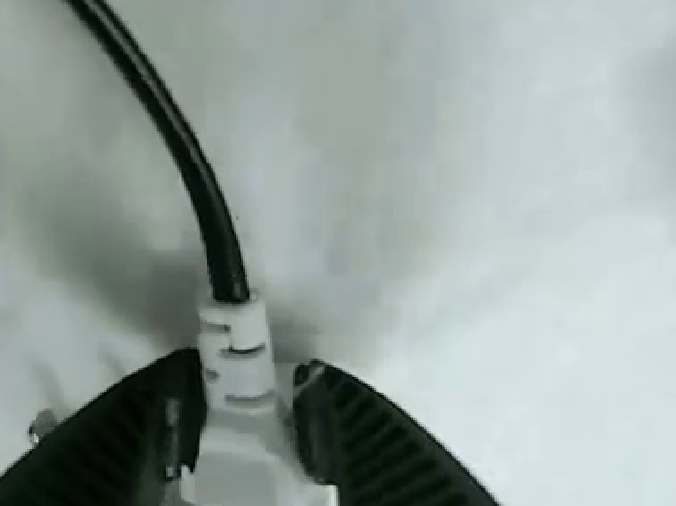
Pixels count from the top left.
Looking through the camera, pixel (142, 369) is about 0.118 meters away.
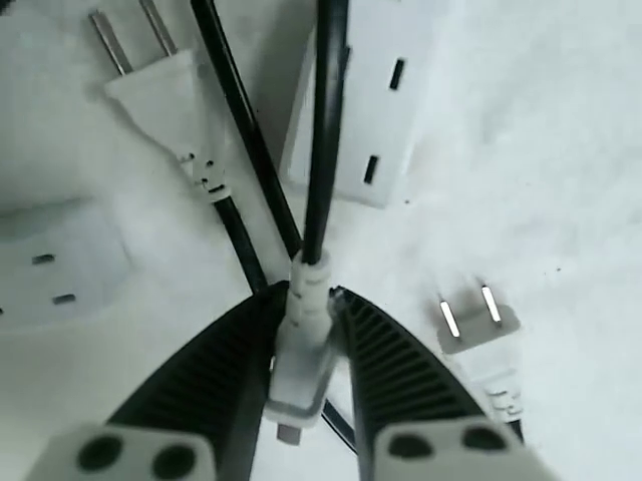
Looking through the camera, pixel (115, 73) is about 0.120 meters away.
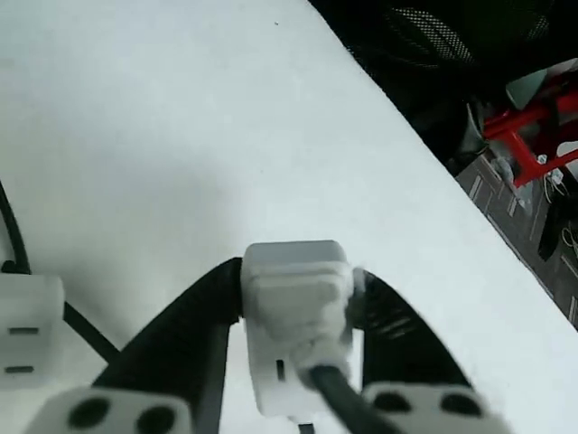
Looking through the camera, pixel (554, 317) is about 0.336 meters away.
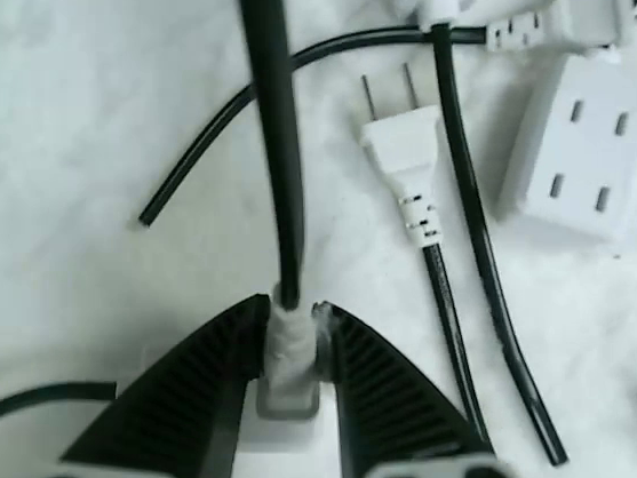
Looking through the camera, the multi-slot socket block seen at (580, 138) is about 0.142 meters away.
